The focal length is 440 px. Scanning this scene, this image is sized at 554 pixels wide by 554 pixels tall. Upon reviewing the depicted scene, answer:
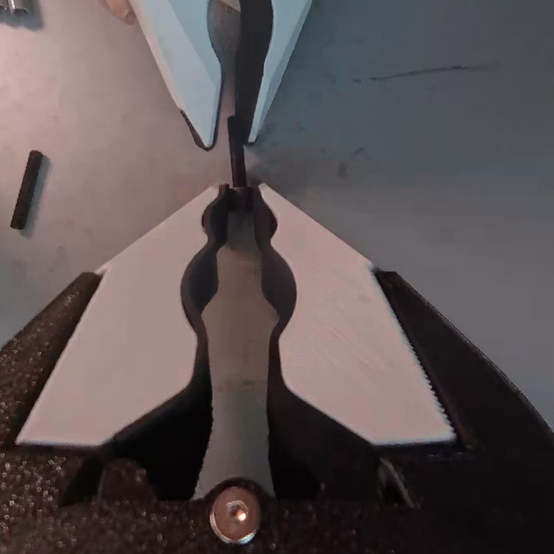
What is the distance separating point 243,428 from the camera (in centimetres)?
14.8

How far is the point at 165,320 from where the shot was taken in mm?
84

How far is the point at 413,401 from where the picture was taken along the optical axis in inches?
2.90

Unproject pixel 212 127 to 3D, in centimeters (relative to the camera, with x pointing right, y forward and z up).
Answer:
(-2.1, 13.6, 4.8)

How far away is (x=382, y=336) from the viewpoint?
8.4 centimetres

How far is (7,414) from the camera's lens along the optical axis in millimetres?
67

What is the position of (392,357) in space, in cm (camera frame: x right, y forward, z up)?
(2.0, 8.1, -1.4)

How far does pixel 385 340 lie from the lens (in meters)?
0.084

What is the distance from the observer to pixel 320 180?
0.496 ft

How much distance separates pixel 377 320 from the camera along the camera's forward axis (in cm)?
8.7

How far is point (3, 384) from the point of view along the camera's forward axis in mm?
71
